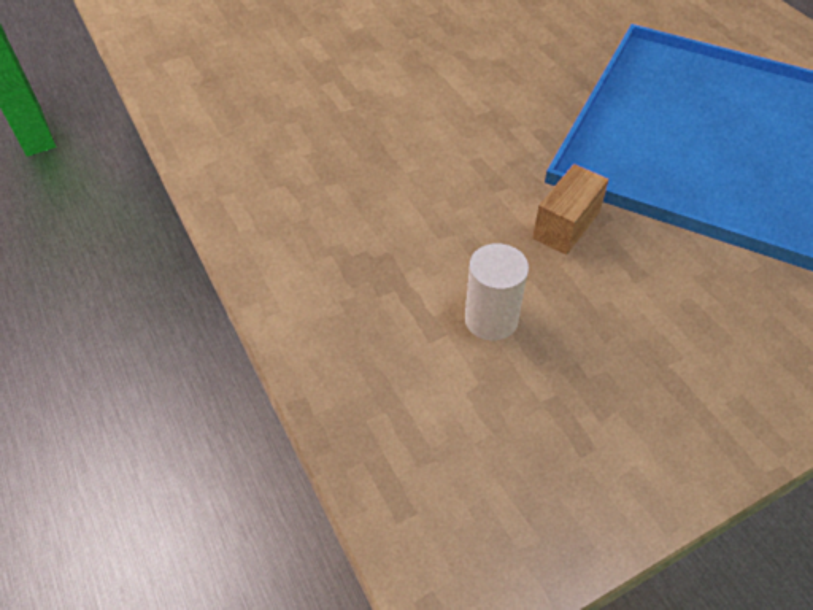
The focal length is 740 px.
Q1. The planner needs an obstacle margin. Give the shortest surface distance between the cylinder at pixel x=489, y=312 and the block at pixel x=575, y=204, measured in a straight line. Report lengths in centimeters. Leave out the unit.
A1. 7.1

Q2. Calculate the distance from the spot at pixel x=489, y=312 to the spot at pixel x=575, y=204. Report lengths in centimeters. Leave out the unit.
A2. 12.9

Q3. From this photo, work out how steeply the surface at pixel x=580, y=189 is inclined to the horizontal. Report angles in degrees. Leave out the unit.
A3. 0

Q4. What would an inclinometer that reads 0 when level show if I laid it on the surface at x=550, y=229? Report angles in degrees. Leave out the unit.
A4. 90

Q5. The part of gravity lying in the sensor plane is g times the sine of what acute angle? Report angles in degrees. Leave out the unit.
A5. 37

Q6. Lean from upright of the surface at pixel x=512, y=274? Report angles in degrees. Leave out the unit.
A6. 89

